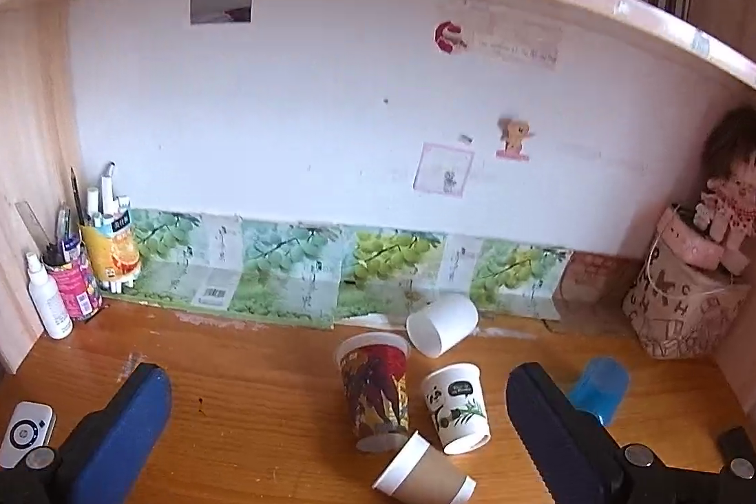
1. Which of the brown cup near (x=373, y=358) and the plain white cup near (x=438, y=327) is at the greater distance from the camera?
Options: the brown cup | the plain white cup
the plain white cup
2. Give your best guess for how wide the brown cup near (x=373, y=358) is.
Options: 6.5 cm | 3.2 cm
6.5 cm
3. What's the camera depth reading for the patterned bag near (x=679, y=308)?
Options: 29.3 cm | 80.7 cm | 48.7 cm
48.7 cm
